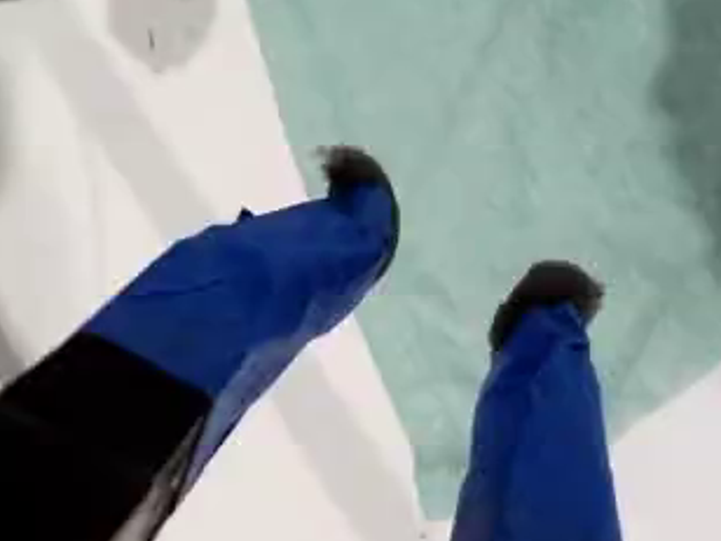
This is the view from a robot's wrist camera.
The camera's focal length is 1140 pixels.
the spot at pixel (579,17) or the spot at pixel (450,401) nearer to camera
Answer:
spot at pixel (579,17)
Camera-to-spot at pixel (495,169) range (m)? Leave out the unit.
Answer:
0.343
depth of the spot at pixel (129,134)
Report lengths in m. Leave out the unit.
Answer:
0.457
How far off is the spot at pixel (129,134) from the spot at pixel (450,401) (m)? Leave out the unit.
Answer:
0.170
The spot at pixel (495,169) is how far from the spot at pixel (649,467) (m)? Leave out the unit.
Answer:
0.099
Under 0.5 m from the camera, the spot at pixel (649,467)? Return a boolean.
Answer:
true
